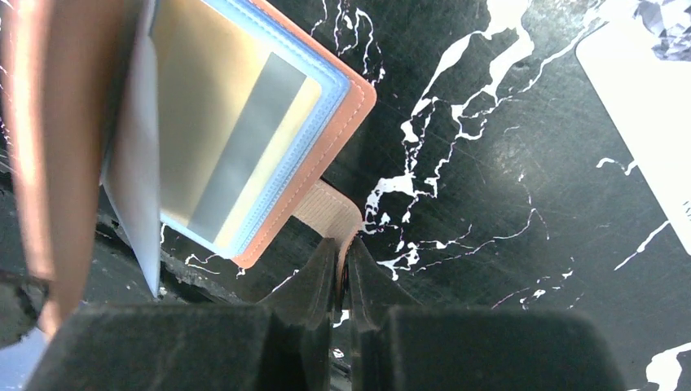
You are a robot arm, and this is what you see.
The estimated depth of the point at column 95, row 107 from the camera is 11.6 cm.
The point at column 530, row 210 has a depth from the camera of 12.5 cm.
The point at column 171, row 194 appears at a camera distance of 13.8 cm.
